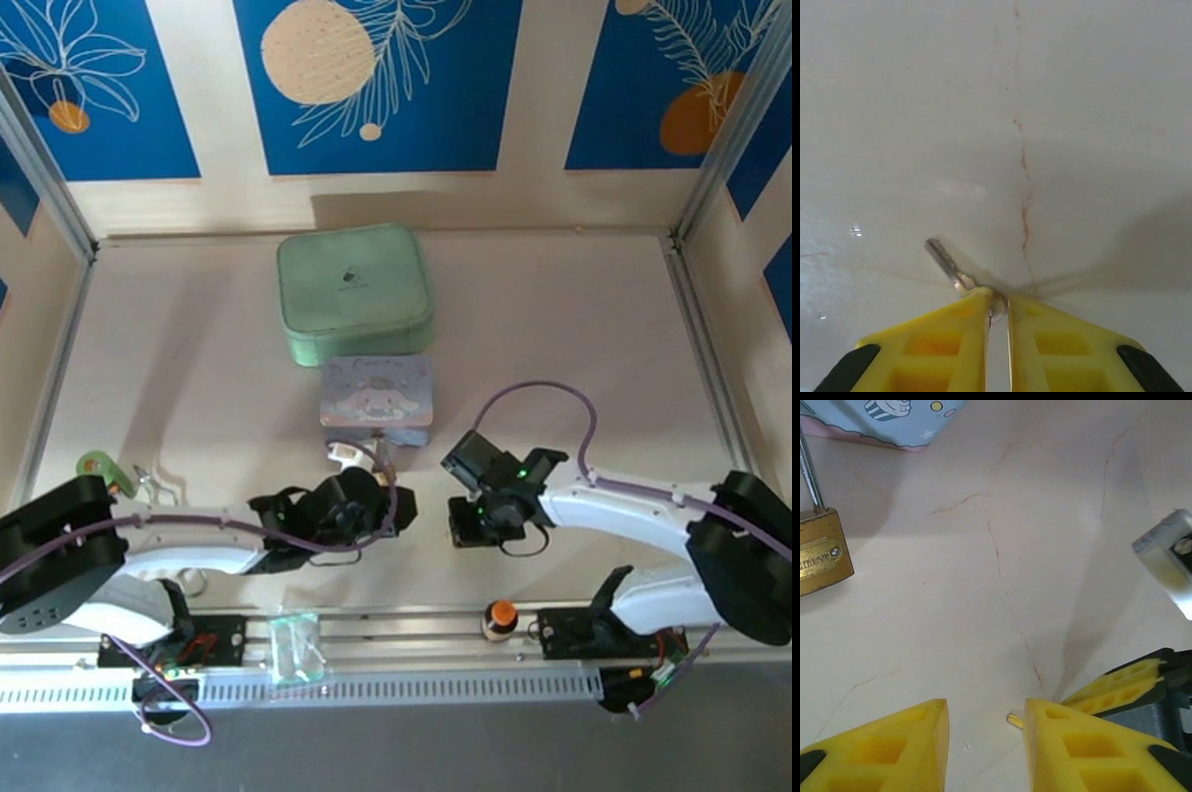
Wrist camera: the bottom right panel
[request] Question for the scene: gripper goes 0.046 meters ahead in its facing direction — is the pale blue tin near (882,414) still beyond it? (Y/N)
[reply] Y
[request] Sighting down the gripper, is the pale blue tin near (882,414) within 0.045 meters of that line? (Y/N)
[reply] N
